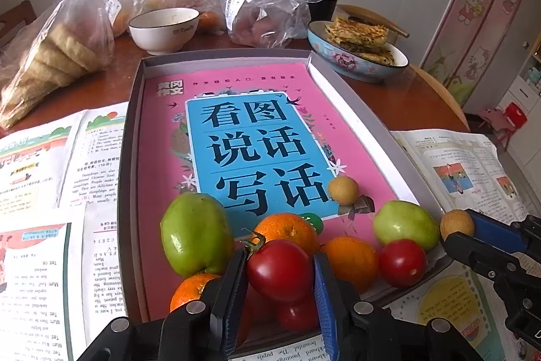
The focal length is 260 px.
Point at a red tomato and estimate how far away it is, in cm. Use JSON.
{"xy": [279, 271], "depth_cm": 10.5}
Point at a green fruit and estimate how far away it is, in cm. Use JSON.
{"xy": [196, 237], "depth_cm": 12.5}
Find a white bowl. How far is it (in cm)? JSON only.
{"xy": [159, 32], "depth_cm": 27.7}
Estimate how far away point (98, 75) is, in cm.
27.8
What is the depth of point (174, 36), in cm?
29.4
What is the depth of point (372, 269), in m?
0.14
